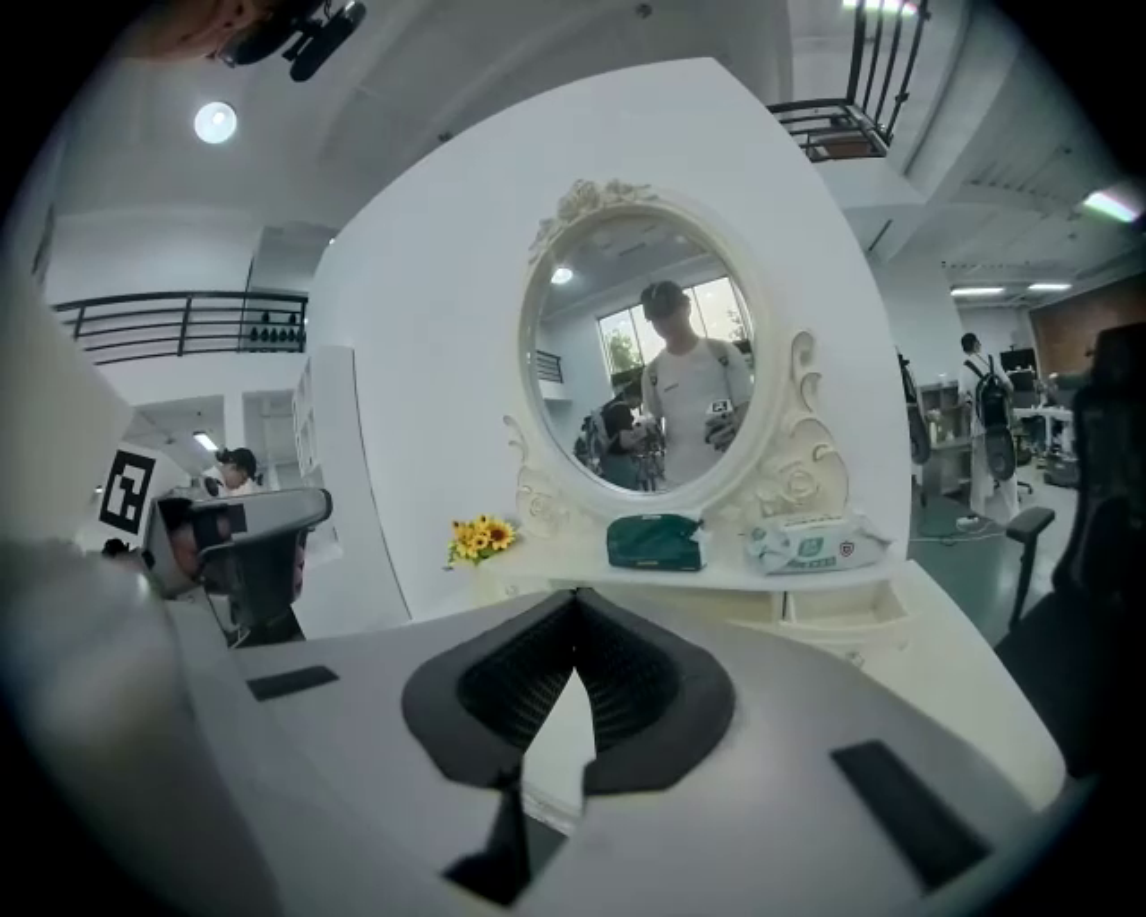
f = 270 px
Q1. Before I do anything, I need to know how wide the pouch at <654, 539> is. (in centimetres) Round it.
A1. 9 cm

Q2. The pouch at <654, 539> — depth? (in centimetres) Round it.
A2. 40 cm

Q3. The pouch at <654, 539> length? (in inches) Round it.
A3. 6 in

